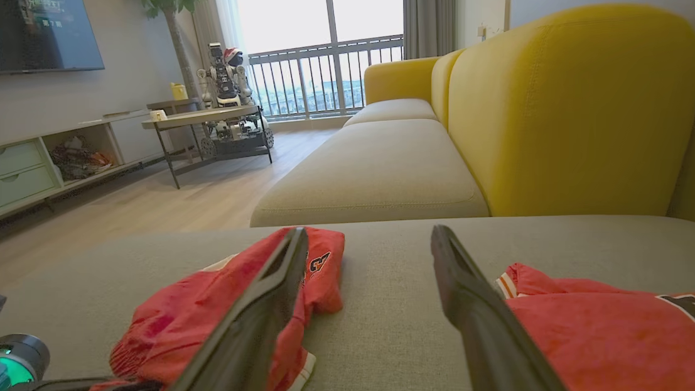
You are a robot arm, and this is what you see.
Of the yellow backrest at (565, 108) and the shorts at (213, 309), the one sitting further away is the yellow backrest.
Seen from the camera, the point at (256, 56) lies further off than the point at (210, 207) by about 7.9 ft.
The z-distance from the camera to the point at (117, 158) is 8.0 ft.
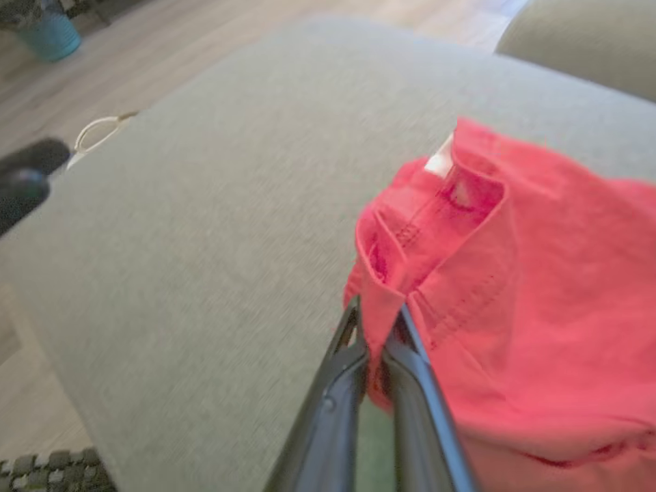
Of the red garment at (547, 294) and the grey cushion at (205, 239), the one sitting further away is the grey cushion.
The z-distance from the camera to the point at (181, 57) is 4.5 ft.
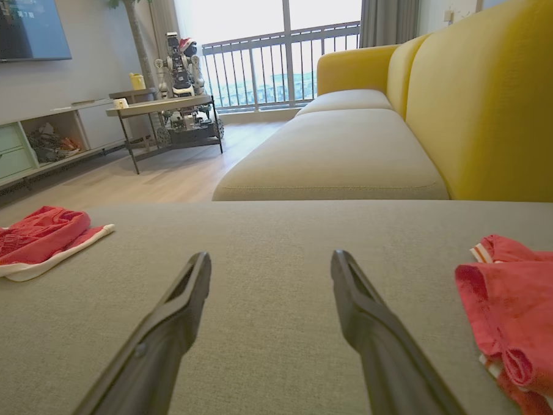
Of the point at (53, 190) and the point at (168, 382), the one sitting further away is the point at (53, 190).
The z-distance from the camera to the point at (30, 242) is 1.3 ft.
